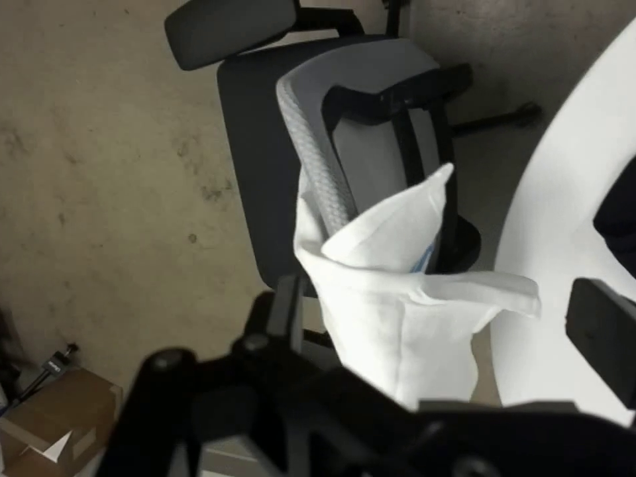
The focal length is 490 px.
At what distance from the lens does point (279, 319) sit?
12.9 cm

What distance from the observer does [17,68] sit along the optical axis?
168.8 centimetres

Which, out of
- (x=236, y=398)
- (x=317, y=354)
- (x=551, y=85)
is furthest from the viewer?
(x=551, y=85)

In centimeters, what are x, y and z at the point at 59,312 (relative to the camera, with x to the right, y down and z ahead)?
(-107.8, 31.0, 209.6)

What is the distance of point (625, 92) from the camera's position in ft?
1.429

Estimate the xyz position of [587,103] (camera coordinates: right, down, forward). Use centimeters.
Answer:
(25.7, -12.9, 45.2)

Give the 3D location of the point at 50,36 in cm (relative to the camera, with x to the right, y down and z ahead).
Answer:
(-84.1, -63.6, 158.0)

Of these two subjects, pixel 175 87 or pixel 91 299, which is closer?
pixel 175 87

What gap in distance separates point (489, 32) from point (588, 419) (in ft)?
3.972

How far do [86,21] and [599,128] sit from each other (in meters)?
1.526

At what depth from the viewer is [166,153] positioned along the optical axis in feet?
5.143

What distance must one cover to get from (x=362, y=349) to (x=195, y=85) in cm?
131.3

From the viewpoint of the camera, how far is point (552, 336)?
54.2cm

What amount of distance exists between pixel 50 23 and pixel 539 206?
162.8 cm

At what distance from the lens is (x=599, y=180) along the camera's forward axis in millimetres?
466

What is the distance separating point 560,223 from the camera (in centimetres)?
49.6

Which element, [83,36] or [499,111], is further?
[83,36]

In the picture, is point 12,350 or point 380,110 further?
point 12,350

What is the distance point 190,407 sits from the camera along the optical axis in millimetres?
95

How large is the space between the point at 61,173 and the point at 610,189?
179.7 cm

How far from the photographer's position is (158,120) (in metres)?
1.533

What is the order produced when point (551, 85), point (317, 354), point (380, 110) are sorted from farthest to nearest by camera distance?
point (551, 85)
point (317, 354)
point (380, 110)

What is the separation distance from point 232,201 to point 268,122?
614 millimetres
